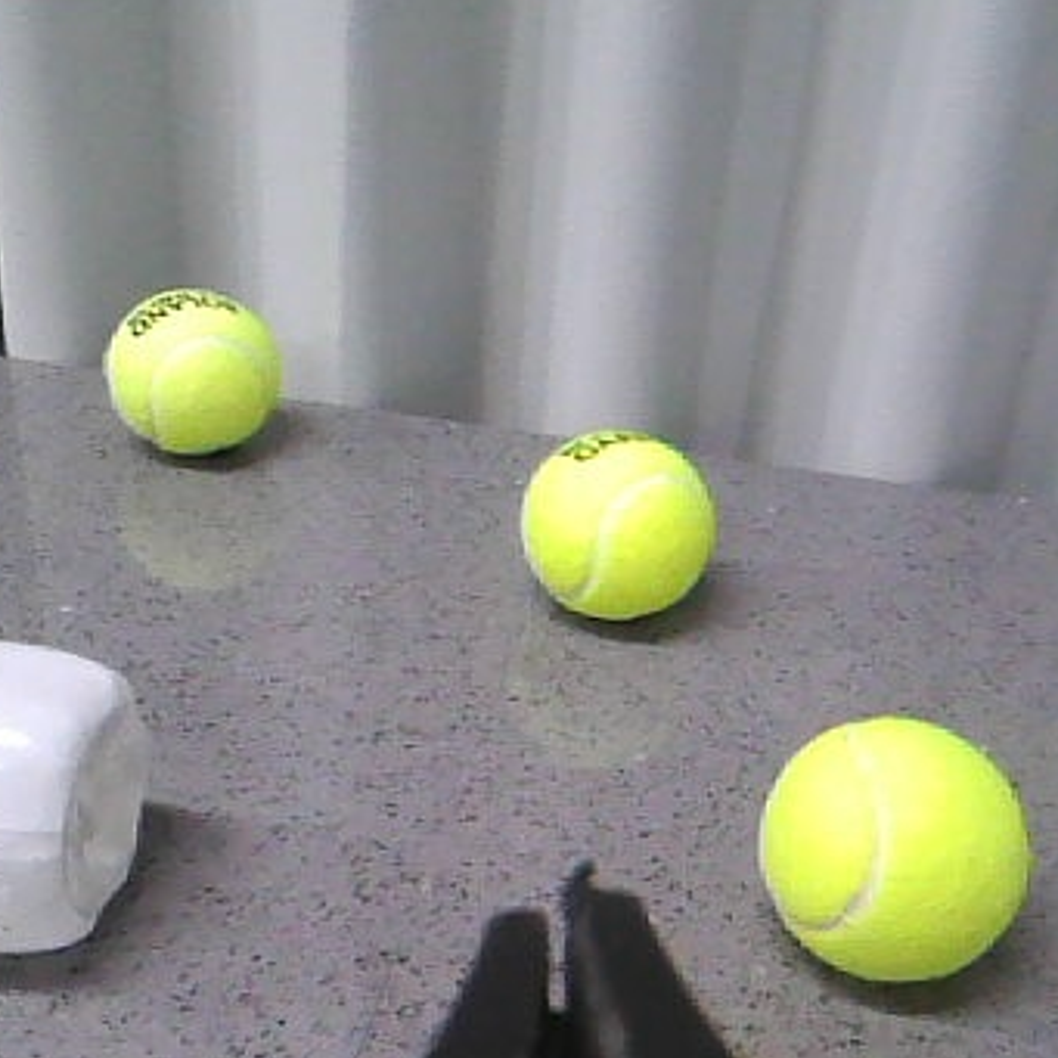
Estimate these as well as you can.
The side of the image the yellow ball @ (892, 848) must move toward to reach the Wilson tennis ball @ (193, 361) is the left.
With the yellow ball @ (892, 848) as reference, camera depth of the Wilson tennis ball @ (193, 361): farther.
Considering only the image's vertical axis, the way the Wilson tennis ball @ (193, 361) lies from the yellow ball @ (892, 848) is up.
